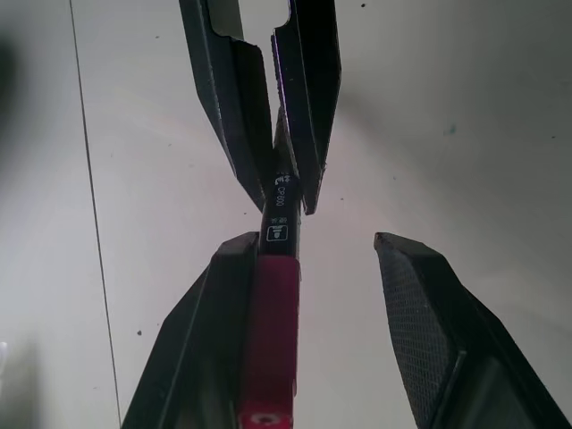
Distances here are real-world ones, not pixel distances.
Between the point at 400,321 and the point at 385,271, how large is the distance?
20 mm

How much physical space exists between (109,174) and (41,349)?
107mm

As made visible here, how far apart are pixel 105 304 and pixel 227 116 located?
0.149 m

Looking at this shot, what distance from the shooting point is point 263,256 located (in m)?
0.084

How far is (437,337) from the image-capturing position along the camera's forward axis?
6.3cm

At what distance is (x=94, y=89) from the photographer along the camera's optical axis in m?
0.221

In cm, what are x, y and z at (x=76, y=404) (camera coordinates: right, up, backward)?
(-11.1, -10.0, -18.5)

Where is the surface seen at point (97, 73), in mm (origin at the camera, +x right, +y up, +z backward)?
(-120, 91, -222)

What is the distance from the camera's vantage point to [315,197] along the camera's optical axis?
0.336ft

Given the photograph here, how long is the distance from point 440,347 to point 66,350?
0.205 m

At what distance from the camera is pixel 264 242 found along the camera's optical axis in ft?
0.299

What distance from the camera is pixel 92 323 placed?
190 mm

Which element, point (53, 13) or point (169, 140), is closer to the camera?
point (169, 140)

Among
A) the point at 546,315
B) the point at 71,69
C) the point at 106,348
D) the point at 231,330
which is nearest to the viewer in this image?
the point at 231,330

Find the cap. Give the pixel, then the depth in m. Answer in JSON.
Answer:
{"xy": [273, 335], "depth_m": 0.069}

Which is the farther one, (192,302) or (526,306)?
(526,306)

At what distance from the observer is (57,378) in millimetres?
191

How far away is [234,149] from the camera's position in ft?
0.312
